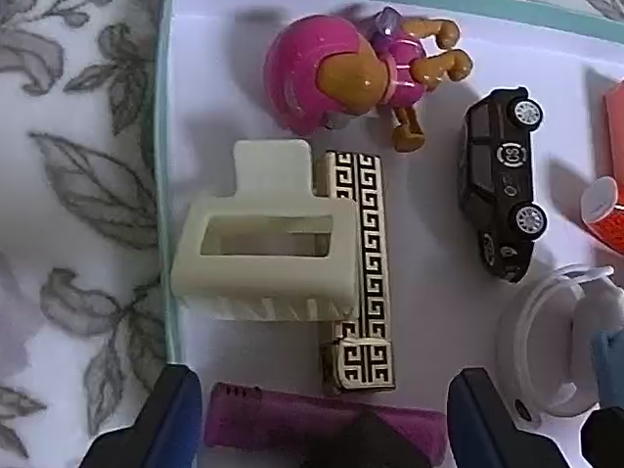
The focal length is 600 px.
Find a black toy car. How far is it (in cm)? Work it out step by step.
Position in the image: (497, 129)
Endpoints: (459, 187), (532, 183)
Size in pixels = √((532 - 459)² + (187 - 183)²) = 73 px
Actual size ≈ 2.7 cm
Distance from the camera = focal length × actual size / size in pixels = 600 × 2.7 / 73 = 22.2 cm
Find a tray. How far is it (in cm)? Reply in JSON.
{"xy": [225, 10], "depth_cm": 21.7}
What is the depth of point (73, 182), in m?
0.188
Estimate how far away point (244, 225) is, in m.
0.176
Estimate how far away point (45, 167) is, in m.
0.186
